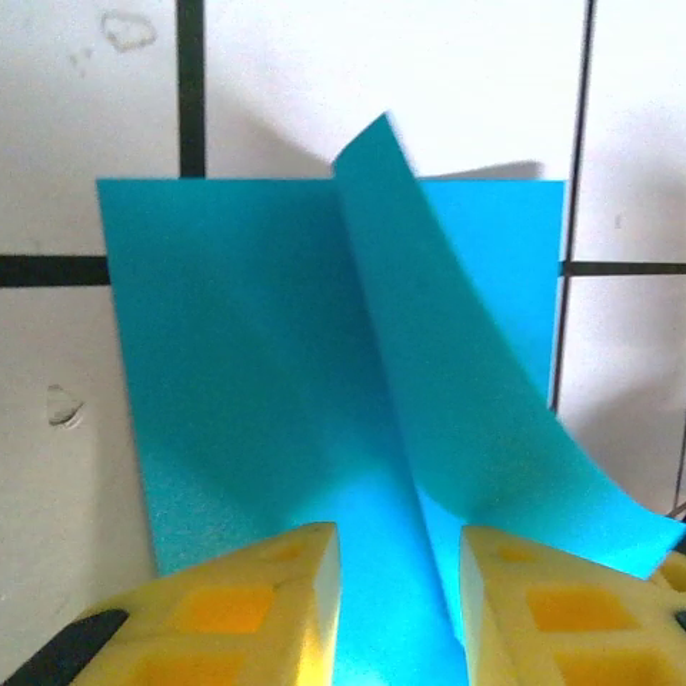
Operator: The paper at (269, 335) on the left side of the tool?
Options: Yes | No
Robot: Yes
Operator: How far must you still advance to be level with the paper at (269, 335)?
Options: 1.3 cm | 2.4 cm
Robot: 1.3 cm
